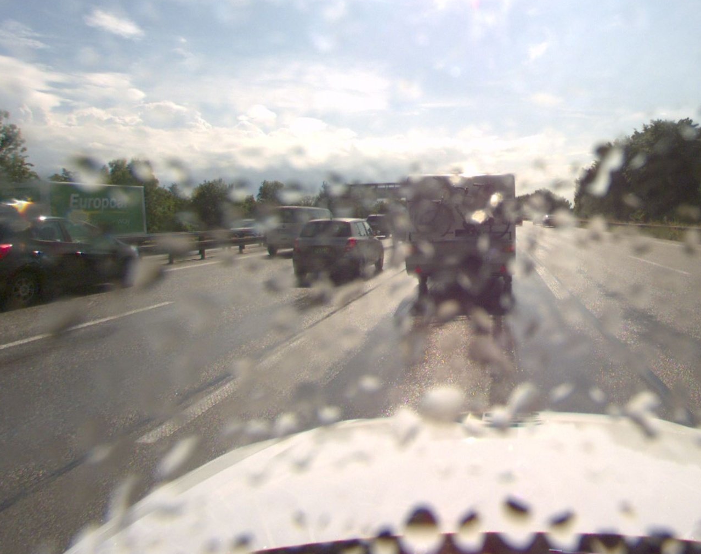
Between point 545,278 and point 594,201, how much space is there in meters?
62.0

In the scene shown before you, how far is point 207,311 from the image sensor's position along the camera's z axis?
9560 mm

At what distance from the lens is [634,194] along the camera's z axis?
154ft

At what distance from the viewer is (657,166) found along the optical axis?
35504 mm

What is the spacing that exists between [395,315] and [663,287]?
5.60m

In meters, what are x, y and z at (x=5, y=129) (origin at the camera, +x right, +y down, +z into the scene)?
(-24.95, -11.43, 47.39)

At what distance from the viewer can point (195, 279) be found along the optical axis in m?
14.7

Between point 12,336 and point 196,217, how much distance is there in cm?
6477

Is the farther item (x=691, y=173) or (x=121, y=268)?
(x=691, y=173)

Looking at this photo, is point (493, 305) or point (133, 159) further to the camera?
point (133, 159)

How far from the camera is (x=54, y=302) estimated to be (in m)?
11.6

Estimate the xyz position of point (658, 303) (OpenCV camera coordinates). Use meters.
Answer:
(5.08, 0.50, 7.98)

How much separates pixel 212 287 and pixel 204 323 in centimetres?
426

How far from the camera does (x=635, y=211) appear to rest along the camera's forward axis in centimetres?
4733

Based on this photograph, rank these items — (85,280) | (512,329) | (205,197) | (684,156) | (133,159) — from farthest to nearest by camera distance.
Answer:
(205,197) > (133,159) > (684,156) > (85,280) > (512,329)

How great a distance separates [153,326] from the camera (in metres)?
8.62

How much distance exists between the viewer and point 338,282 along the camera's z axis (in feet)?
42.5

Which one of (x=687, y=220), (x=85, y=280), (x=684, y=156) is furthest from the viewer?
(x=684, y=156)

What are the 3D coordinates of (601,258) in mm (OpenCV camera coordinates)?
(8571, -538, 16781)

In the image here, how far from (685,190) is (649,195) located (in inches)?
421

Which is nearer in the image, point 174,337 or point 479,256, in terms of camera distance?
point 174,337

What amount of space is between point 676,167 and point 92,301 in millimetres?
37042

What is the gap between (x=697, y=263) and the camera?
45.6 feet
